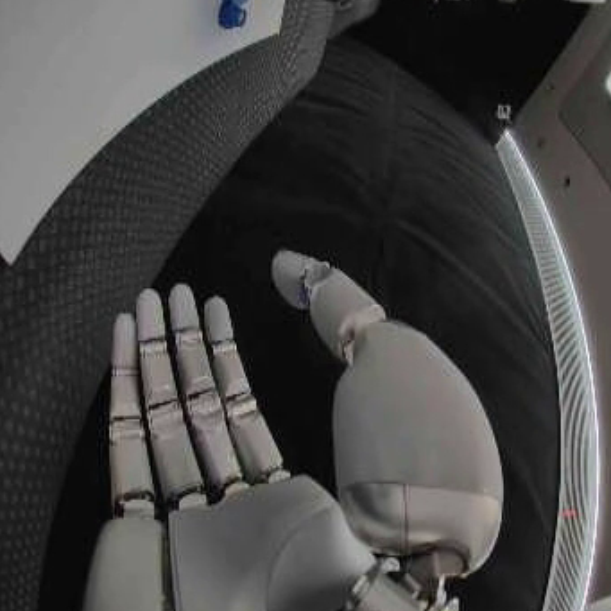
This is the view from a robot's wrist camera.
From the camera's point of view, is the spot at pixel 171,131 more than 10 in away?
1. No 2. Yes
1.
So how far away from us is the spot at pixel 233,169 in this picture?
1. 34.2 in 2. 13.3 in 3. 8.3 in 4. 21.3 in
2.
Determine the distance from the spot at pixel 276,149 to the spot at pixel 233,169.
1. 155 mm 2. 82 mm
2.
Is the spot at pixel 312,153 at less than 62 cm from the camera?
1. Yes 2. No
1.
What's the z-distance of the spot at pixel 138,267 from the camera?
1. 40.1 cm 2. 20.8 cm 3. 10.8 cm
2.
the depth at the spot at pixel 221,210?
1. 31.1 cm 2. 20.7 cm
1.
